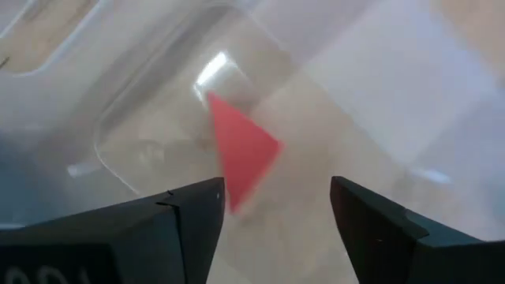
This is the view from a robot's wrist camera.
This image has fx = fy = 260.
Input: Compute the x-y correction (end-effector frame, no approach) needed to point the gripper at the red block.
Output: Getting the TCP in line with the red block takes 14 mm left and 3 mm up.
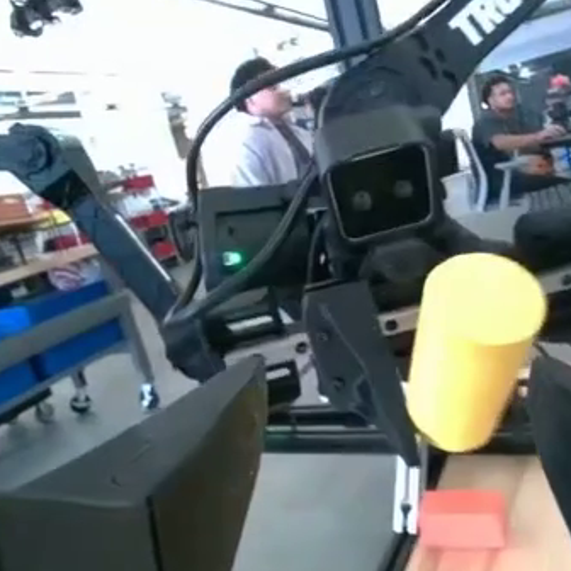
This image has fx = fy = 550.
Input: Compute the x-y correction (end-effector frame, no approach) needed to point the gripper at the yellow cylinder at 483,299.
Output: Getting the TCP in line with the yellow cylinder at 483,299 takes 21 mm right and 8 mm up.
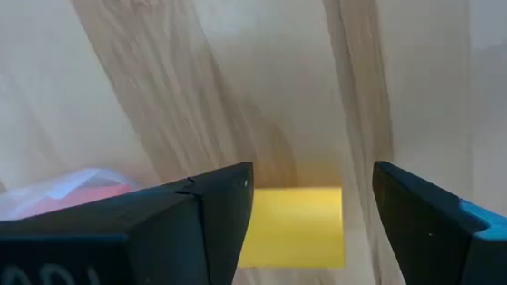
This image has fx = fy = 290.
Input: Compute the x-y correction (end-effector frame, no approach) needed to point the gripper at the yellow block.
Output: Getting the TCP in line with the yellow block takes 7 mm left and 17 mm down.
